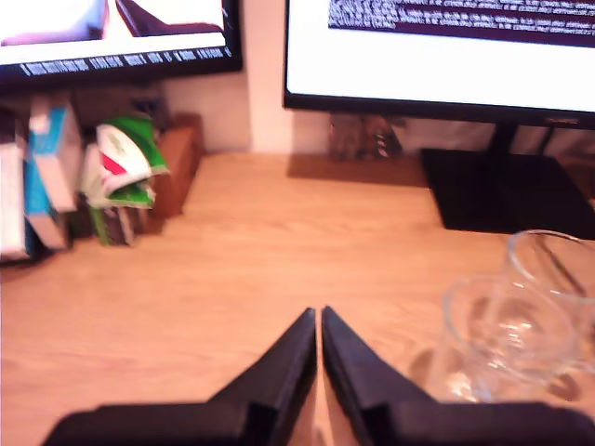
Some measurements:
Prompt: I need to know if the spot at pixel (1, 295) is closer than 6.4in to the camera. Return a boolean.
Response: False

Prompt: Is the spot at pixel (440, 190) located more distant from the camera compared to the spot at pixel (134, 360)? Return a boolean.
Response: True

Prompt: How far is the spot at pixel (32, 276) from me, looking through this camera? Tell me briefly.
Response: I'd say 14.6in.

Prompt: From where the camera stands, is the spot at pixel (273, 200) or the spot at pixel (498, 309) closer? Tell me briefly.
Response: That's the spot at pixel (498, 309).

Prompt: Quick one: depth of the spot at pixel (243, 215)? Tell me briefly.
Response: Somewhere near 18.1in.

Prompt: Distance, the spot at pixel (1, 295) to the spot at pixel (498, 309)? Tell me briefly.
Response: They're about 16.6in apart.

Prompt: how far away is the spot at pixel (440, 190) from the spot at pixel (243, 215)
Tell me briefly.
Response: Straight line: 9.4in.

